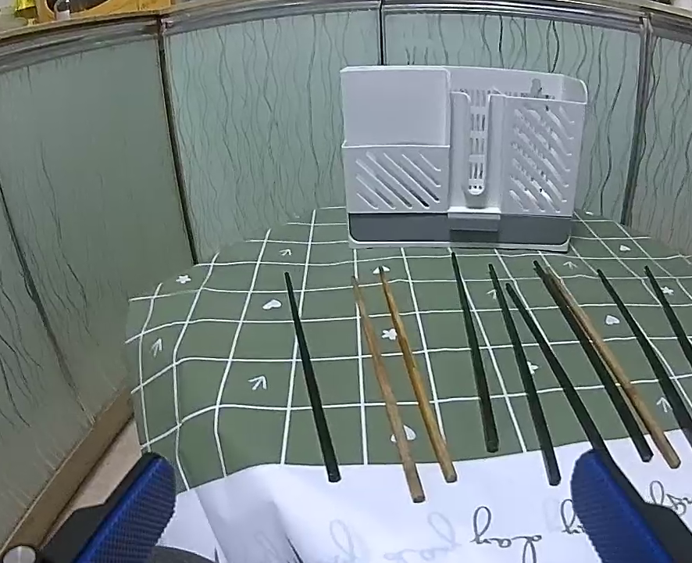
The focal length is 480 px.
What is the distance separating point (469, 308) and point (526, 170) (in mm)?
159

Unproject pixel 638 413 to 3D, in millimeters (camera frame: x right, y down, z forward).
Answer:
(199, 86, 275)

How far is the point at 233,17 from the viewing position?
31.47 inches

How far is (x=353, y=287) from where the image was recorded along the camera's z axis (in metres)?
0.426

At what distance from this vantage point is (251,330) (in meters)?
0.377

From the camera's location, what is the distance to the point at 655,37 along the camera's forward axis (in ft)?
1.896

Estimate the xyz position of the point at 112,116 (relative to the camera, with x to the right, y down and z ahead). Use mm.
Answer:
(-436, -315, 787)

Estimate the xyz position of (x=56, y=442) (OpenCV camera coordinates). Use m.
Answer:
(-0.527, 0.274, 0.718)

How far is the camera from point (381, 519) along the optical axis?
8.87 inches

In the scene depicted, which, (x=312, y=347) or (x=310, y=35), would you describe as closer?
(x=312, y=347)

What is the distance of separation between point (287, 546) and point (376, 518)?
0.049 metres

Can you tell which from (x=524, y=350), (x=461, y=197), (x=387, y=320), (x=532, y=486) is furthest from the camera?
(x=461, y=197)

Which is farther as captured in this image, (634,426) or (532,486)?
(634,426)

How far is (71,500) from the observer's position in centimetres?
73.9

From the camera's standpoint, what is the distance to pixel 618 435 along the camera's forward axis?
26.2cm

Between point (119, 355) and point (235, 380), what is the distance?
2.236 feet

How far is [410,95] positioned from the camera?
43.3 centimetres

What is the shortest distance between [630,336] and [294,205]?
0.726 meters

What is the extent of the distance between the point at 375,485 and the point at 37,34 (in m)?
0.792

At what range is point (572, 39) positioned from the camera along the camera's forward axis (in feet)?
2.115

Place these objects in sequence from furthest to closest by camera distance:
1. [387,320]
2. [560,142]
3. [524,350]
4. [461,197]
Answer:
1. [461,197]
2. [560,142]
3. [387,320]
4. [524,350]

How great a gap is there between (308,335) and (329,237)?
0.179 meters

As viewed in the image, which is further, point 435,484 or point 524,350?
point 524,350
